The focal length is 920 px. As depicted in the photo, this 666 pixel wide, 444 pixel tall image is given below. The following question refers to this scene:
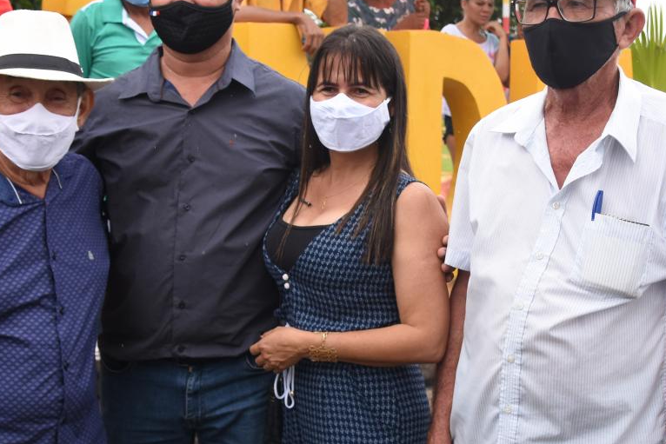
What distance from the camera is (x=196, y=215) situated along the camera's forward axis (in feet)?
8.31

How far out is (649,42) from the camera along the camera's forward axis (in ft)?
21.9

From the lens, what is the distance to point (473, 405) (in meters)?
2.12

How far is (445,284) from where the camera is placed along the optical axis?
2432 mm

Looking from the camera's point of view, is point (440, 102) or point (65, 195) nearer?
point (65, 195)

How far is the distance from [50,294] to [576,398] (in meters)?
1.29

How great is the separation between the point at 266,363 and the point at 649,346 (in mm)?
988

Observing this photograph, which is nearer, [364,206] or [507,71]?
[364,206]

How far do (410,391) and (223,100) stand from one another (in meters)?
0.98

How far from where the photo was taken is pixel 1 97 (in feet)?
7.52

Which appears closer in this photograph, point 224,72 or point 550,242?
point 550,242

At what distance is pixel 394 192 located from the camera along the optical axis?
7.99ft

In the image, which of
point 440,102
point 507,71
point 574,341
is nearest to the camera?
point 574,341

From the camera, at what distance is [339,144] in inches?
96.9

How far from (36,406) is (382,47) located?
1.28 metres

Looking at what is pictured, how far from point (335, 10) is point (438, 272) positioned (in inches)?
128

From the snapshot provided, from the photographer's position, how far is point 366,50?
8.06 ft

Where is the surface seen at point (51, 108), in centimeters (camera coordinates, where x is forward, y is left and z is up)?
(233, 71, 29)

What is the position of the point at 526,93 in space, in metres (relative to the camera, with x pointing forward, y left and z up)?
(5.28, -1.11, 0.74)

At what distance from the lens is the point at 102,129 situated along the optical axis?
2619 millimetres

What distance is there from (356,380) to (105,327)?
759mm

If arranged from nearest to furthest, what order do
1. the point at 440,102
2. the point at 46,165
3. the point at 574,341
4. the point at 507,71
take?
the point at 574,341
the point at 46,165
the point at 440,102
the point at 507,71

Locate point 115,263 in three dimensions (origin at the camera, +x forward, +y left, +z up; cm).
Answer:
(259, 62, -12)
